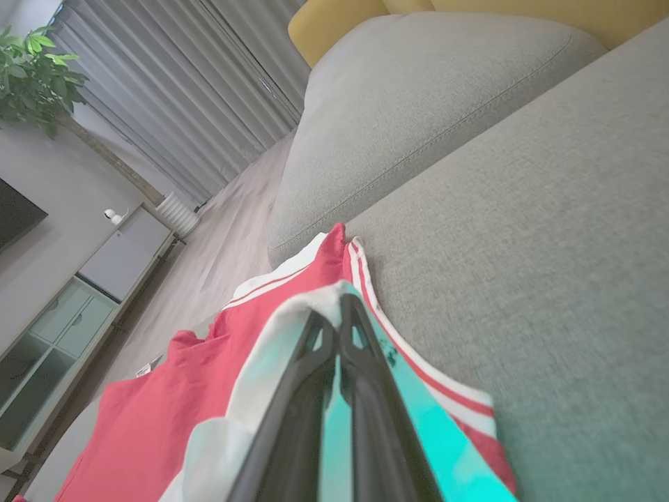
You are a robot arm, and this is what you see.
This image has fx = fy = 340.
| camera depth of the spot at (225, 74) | 3.24 m |
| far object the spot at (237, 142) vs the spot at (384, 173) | the spot at (237, 142) |
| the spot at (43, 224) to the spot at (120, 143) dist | 1.32 m |
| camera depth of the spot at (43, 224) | 2.40 m |
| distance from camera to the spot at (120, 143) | 3.41 m |
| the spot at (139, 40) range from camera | 3.07 m |
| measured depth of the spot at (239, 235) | 2.09 m |
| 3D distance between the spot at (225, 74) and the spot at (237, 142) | 0.61 m |
